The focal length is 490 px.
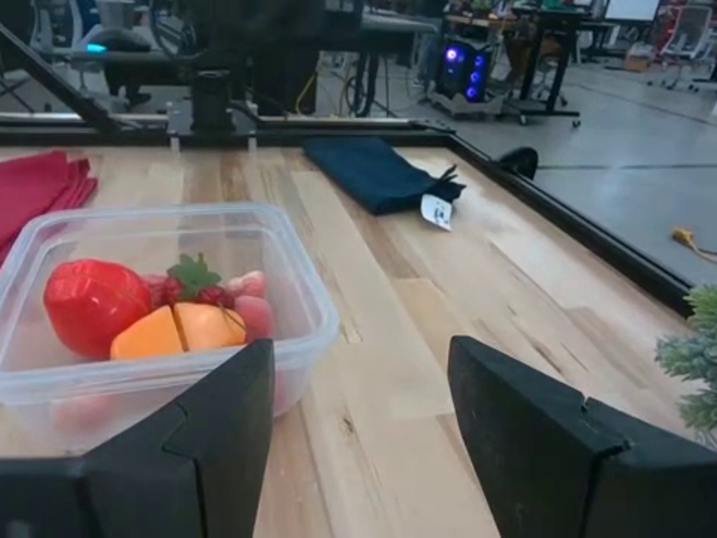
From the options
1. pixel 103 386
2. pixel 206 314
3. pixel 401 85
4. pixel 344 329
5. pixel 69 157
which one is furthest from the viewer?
pixel 401 85

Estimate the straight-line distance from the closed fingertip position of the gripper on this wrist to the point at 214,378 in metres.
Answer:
0.04

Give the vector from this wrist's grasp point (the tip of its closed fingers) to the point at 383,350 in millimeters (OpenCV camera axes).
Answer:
(15, 37, 227)

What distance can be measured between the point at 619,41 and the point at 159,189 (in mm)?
5916

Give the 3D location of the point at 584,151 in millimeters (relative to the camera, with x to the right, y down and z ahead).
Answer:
(1695, -884, 3798)

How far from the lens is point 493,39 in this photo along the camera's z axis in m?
4.04

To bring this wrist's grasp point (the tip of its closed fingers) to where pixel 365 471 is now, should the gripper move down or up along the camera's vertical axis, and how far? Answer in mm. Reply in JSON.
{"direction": "down", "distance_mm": 86}

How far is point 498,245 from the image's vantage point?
1.626 ft

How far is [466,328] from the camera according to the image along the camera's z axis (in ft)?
1.22

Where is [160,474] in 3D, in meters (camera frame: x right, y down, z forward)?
(-0.019, 0.020, 0.045)

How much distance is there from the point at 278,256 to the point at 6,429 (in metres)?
0.19

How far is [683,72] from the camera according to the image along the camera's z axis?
5.01m

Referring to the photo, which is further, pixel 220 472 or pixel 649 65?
pixel 649 65

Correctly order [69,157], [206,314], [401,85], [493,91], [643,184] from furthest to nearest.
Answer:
[401,85] → [493,91] → [643,184] → [69,157] → [206,314]

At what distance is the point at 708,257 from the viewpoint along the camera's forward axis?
2462mm

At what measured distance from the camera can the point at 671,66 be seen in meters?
5.03

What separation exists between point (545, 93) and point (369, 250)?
488.3cm

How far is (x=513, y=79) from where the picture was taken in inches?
173.51

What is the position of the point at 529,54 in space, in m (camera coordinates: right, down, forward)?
(1.412, -1.783, 4.151)

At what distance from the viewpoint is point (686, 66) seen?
498.3 cm

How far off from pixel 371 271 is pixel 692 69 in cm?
588.9

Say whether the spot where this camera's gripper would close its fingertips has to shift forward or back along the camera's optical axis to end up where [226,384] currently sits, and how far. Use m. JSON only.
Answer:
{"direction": "back", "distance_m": 0.032}

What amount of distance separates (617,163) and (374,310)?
3789 mm

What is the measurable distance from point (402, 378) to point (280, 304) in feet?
0.31

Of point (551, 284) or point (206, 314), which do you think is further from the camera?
point (551, 284)

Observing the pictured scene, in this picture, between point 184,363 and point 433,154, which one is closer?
point 184,363

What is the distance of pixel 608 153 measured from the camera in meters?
3.85
